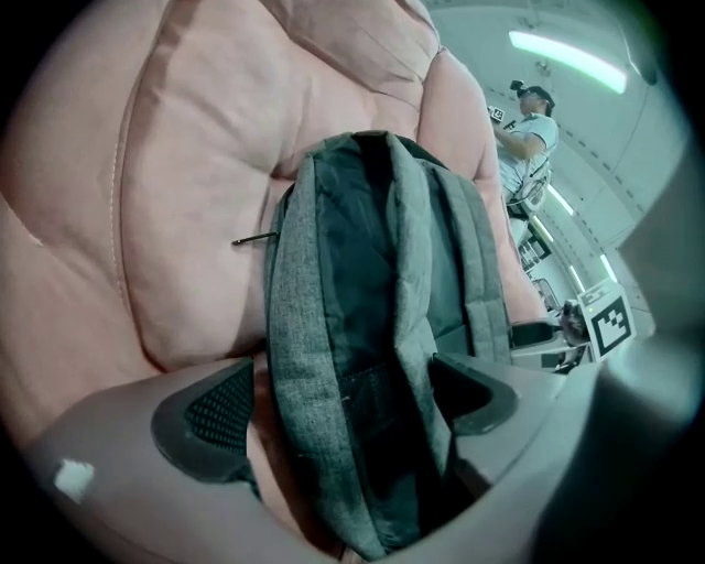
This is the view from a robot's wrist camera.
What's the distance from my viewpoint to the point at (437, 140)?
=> 21.0 cm.
